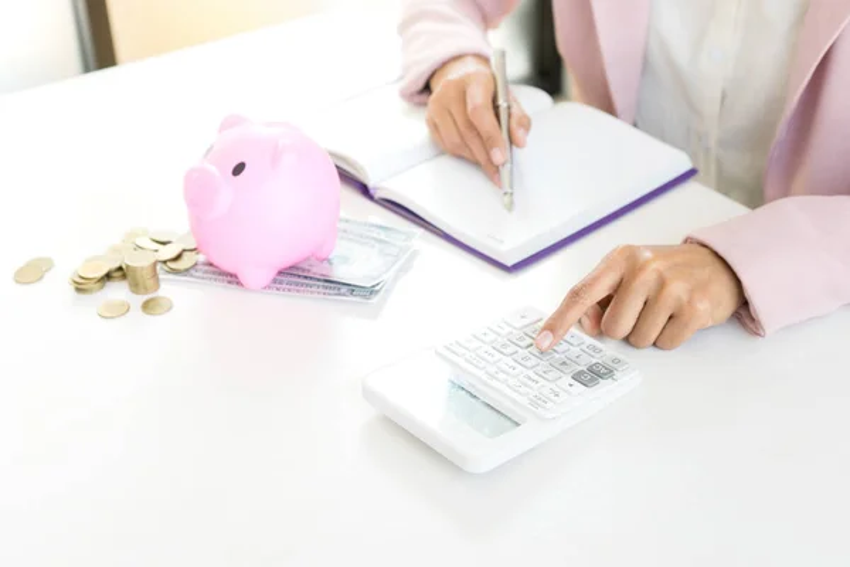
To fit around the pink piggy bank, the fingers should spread 10.2 centimetres.
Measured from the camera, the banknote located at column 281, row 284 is 105.0 centimetres away.
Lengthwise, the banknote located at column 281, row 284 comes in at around 14.7 centimetres.
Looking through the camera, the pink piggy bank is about 100.8 centimetres away.
